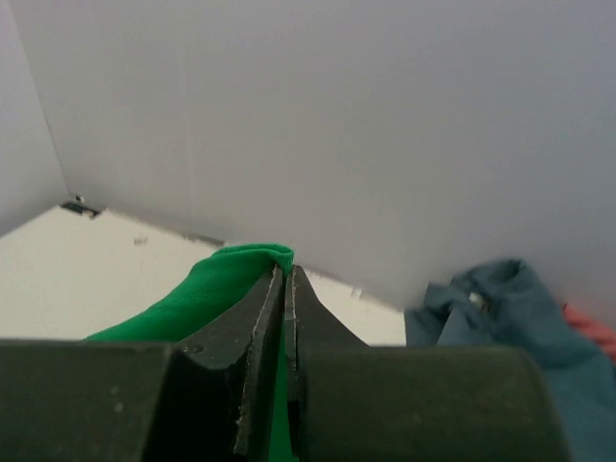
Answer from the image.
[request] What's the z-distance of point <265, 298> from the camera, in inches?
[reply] about 4.3 in
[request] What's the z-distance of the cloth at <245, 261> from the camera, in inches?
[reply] about 5.9 in
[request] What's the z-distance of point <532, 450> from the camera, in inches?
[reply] about 1.2 in
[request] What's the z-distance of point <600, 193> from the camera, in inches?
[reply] about 22.4 in
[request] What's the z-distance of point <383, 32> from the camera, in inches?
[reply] about 22.6 in
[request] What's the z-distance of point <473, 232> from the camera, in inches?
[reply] about 26.6 in
